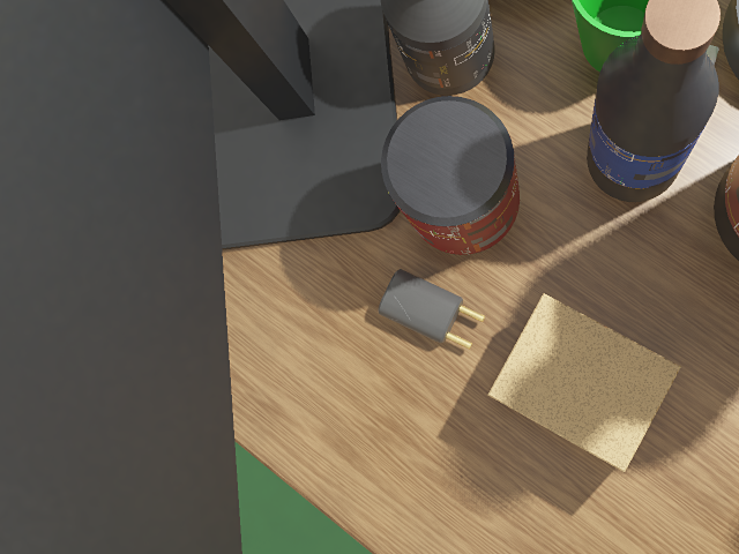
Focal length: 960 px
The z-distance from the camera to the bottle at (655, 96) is 44.4 centimeters.
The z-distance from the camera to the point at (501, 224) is 57.8 centimeters.
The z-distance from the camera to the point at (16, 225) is 30.7 centimeters.
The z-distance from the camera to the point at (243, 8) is 49.9 centimeters.
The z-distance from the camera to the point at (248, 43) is 51.9 centimeters.
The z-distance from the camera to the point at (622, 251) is 60.9 centimeters.
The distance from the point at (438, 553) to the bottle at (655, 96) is 31.7 centimeters.
